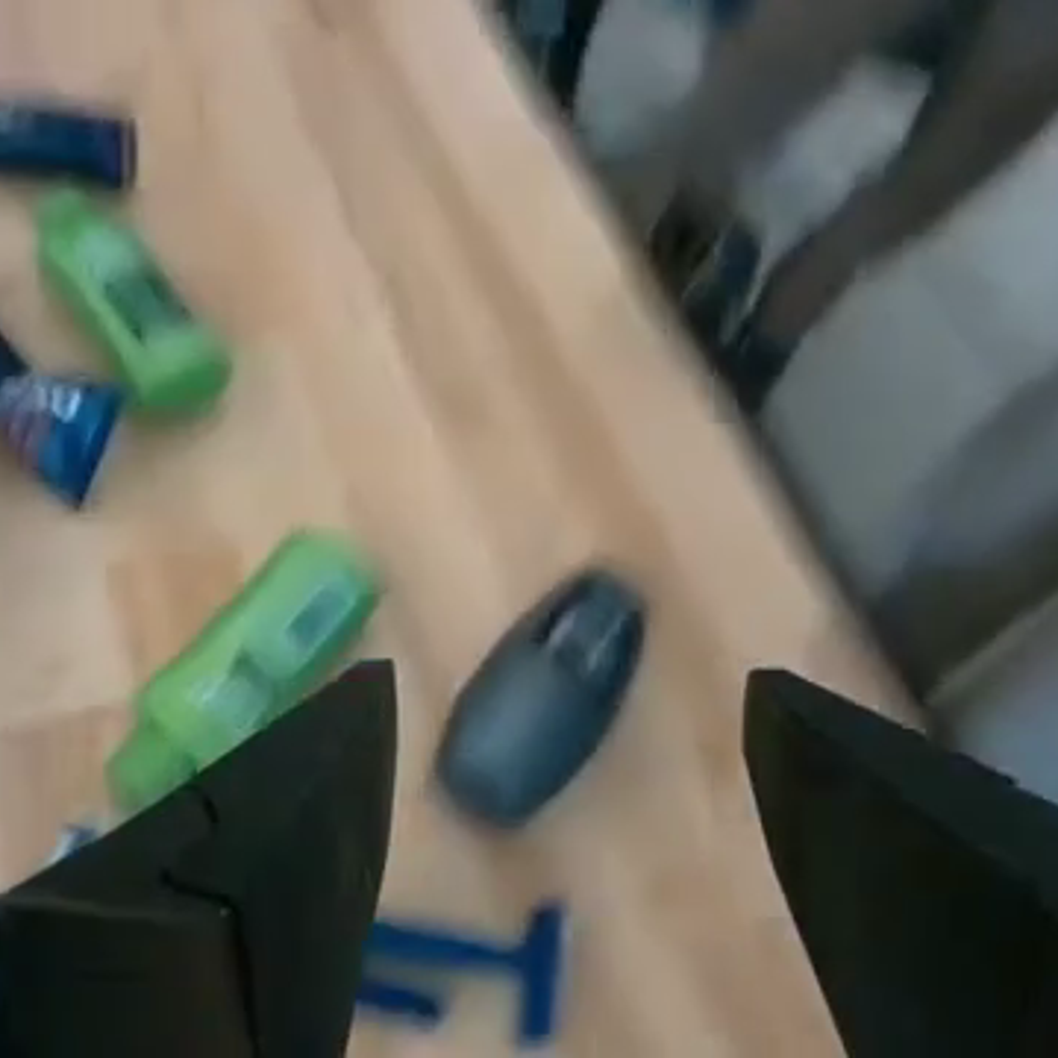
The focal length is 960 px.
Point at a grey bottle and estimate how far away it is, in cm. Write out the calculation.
Position in the image: (539, 692)
Edge pixels: (458, 809), (632, 586)
Size in pixels = sqrt((632 - 458)^2 + (809 - 586)^2) = 283 px
True size: about 8.6 cm
Depth = focal length * true size / size in pixels = 960 * 8.6 / 283 = 29.2 cm
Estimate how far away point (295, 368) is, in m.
0.314
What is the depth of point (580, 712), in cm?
27.4
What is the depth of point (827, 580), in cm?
35.0
